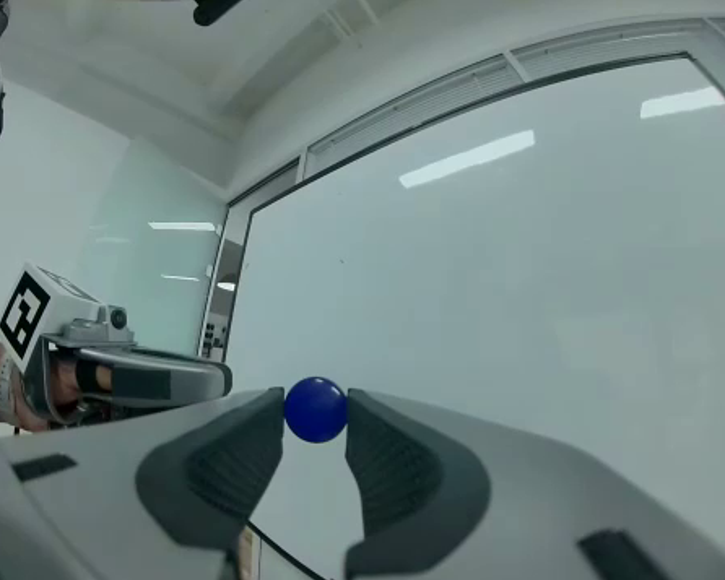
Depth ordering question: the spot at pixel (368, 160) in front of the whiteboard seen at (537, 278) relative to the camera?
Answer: no
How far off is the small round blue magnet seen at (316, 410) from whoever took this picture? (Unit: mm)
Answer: 109 mm
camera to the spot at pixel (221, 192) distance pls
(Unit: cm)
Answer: 178.2 cm
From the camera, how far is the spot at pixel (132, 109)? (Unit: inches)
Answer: 47.2 in
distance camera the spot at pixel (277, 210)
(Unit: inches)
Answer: 26.8 in
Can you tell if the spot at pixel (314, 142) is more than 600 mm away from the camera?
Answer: yes
